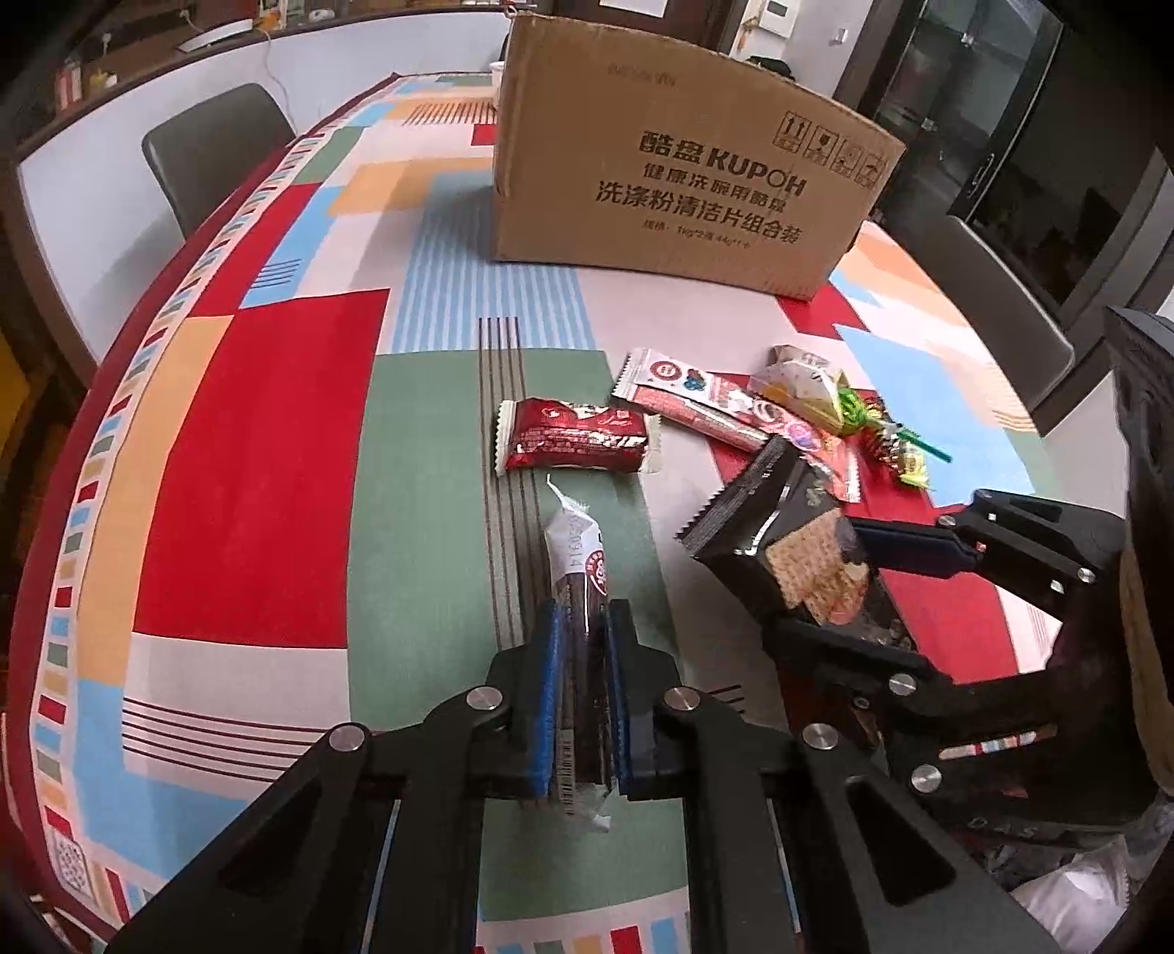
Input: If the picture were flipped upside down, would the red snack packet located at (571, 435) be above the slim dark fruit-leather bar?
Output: no
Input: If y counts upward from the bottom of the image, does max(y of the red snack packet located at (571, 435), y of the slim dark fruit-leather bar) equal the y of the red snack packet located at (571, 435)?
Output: yes
